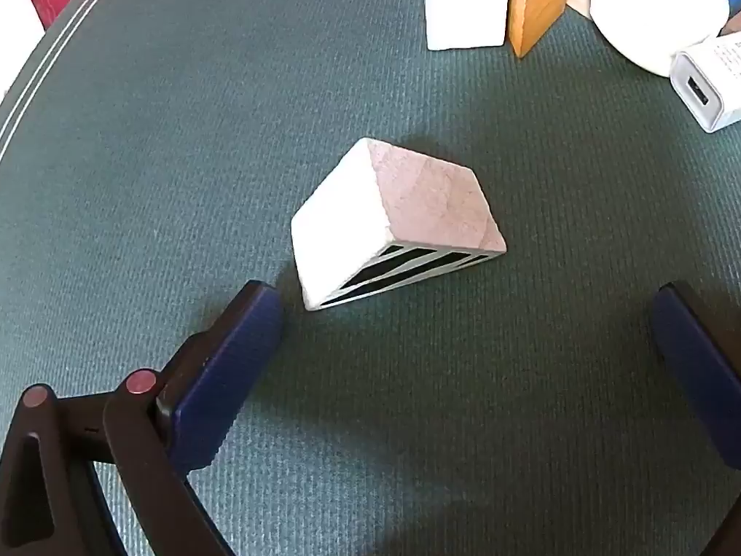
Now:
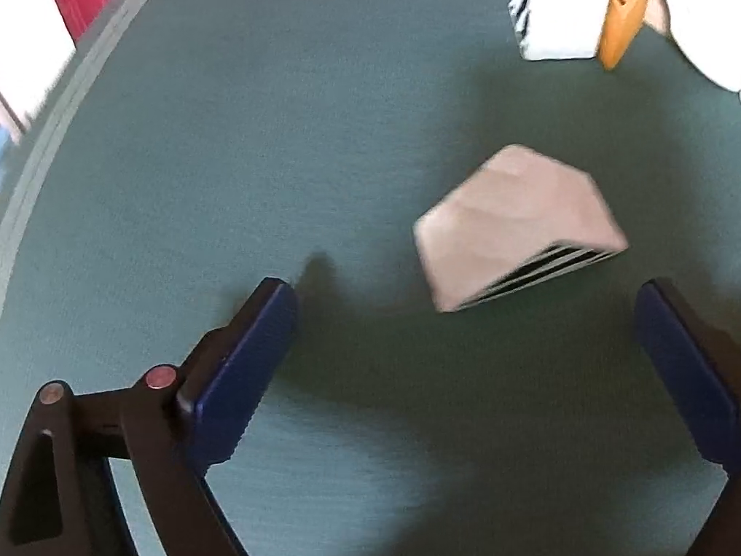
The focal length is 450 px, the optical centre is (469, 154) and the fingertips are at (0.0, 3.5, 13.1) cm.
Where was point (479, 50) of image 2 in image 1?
[393, 41]
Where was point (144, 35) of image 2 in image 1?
[90, 42]
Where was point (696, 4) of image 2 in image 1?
out of view
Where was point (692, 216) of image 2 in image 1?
[601, 216]
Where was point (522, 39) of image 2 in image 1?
[425, 28]
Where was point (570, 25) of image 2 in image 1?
[471, 11]
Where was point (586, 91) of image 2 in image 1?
[493, 81]
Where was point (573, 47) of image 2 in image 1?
[476, 34]
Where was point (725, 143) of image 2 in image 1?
[648, 134]
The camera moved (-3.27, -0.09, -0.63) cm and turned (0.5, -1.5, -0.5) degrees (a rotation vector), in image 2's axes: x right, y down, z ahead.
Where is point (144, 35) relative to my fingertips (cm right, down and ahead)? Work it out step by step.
Match in image 1: (90, 42)
Lens distortion: too large to triangulate
Depth by eye ≈ 21.0 cm
Right of the camera ≈ -19.4 cm
Down from the camera ≈ -7.1 cm
From the fingertips = (right, down, depth) - fingertips = (-19.4, -7.1, 21.0) - (0.0, 3.5, 13.1) = (-19.4, -10.6, 7.9) cm
Is that point where the fingertips would close? no
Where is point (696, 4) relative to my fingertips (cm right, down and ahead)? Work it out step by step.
Match in image 1: out of view, so can't triangulate
Depth by eye ≈ 16.4 cm
Right of the camera ≈ 9.5 cm
Down from the camera ≈ -6.3 cm
From the fingertips = (right, down, depth) - fingertips = (9.5, -6.3, 16.4) - (0.0, 3.5, 13.1) = (9.5, -9.8, 3.3) cm
Is that point where the fingertips would close? no
